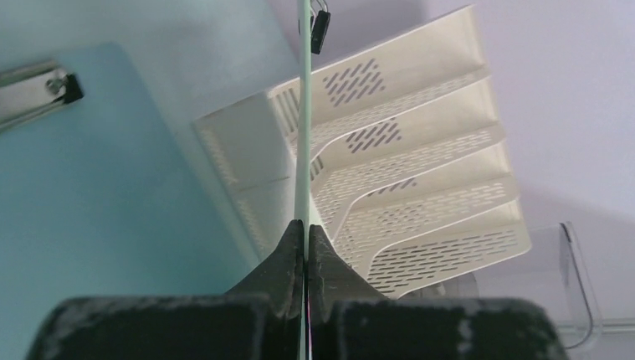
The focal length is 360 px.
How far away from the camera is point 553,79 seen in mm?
564

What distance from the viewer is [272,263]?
0.320ft

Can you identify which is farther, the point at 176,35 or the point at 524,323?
the point at 176,35

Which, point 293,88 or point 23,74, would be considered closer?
point 23,74

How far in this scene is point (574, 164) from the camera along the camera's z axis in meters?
0.65

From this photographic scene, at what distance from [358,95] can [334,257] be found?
1.549 feet

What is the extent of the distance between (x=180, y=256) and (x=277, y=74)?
33.3cm

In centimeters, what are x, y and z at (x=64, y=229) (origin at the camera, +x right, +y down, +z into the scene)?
(-15.9, 3.1, 22.0)

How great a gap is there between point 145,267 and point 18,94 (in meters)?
0.14

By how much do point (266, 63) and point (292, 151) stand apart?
23.5cm

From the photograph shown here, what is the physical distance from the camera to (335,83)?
1.806ft

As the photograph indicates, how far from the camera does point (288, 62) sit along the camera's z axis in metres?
0.58

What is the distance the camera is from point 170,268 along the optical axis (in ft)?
0.94

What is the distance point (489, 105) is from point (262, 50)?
0.33m

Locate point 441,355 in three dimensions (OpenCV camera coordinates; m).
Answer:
(0.011, 0.015, 0.031)

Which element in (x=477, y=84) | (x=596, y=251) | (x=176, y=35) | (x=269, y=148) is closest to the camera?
(x=269, y=148)

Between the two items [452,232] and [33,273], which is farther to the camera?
[452,232]

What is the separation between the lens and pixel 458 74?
1.619 ft

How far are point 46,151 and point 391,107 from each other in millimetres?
389

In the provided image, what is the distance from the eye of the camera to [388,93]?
1.746 feet

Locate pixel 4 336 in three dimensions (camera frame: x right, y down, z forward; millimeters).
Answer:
(-165, 83, 184)

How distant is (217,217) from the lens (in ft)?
1.15

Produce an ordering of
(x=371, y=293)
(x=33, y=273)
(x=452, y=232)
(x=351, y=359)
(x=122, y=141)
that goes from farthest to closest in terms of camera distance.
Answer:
1. (x=452, y=232)
2. (x=122, y=141)
3. (x=33, y=273)
4. (x=371, y=293)
5. (x=351, y=359)
